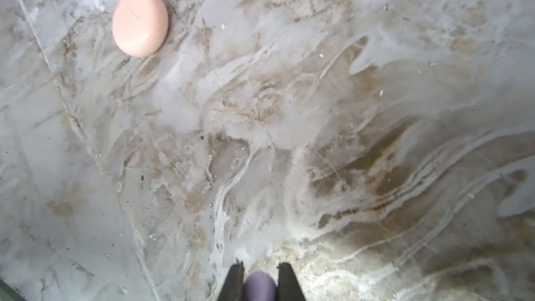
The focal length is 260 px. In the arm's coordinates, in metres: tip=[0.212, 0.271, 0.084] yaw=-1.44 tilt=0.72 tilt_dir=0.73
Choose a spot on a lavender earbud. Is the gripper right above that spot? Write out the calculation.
Lavender earbud: at (259, 296)
Spot straight below the gripper: (258, 277)
Error right in the picture ≈ 0.004 m
Error up in the picture ≈ -0.003 m
Picture right, in the arm's axes = (cos(yaw), sin(yaw)) = (cos(-1.44), sin(-1.44)) = (0.130, -0.991)
Picture up, in the arm's axes = (-sin(yaw), cos(yaw)) = (0.991, 0.130)
Move = error right × picture right + error up × picture up = 0.004 × (0.130, -0.991) + (-0.003) × (0.991, 0.130) = (-0.002, -0.004) m
New position = tip + move = (0.212, 0.271) + (-0.002, -0.004) = (0.210, 0.267) m
Distance to move = √((-0.002)² + (-0.004)²) = 0.004 m
Lined up (within 0.02 m)? 0.004 < 0.02, so yes
